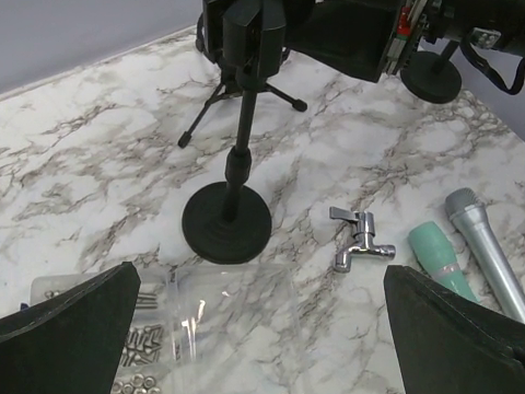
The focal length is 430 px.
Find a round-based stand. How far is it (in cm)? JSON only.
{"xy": [224, 242], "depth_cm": 50.9}
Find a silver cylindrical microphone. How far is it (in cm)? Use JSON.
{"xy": [467, 212], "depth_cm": 57.5}
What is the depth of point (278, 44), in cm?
25.3
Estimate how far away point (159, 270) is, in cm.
49.0
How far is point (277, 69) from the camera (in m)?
0.272
